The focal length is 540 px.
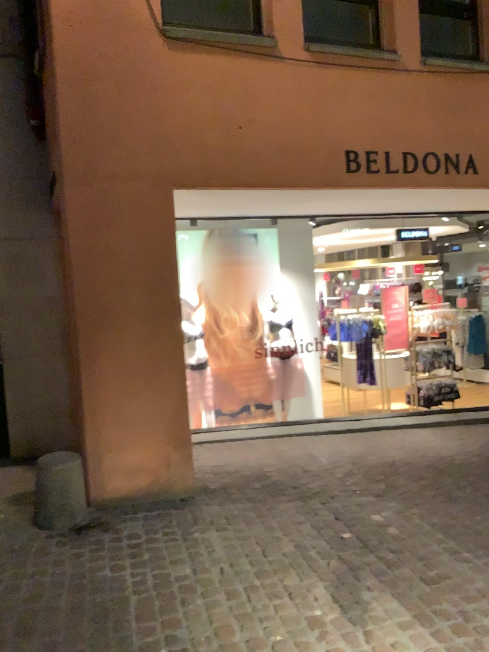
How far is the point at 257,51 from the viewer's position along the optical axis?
4.02 m

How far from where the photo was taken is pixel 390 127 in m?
4.48

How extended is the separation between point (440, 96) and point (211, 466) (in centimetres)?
368

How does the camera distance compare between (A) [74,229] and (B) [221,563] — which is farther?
(A) [74,229]

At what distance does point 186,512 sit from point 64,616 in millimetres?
1240

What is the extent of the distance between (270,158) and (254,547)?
2.70 meters

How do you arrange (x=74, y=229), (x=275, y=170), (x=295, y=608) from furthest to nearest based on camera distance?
(x=275, y=170) → (x=74, y=229) → (x=295, y=608)

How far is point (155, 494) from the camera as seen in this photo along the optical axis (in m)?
3.82

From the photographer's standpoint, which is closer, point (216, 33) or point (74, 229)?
point (74, 229)

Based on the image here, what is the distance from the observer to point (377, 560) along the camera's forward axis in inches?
119

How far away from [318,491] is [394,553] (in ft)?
3.18

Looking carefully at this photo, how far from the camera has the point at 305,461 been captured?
187 inches

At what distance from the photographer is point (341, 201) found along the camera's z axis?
4582 millimetres

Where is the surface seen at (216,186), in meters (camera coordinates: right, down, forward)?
(-0.19, -0.96, 3.94)

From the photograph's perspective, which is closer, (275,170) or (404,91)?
(275,170)

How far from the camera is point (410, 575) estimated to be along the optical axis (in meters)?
2.88

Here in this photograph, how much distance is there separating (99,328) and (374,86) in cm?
292

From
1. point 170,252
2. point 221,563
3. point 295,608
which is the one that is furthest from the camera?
point 170,252

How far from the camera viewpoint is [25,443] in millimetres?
4715

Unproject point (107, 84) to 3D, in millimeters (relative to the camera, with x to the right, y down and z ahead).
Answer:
(-909, -1564, 3629)

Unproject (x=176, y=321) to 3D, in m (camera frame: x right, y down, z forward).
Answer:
(-0.48, 0.01, 3.86)

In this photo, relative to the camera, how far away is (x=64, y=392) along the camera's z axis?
15.6ft

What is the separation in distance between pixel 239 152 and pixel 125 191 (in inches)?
35.6
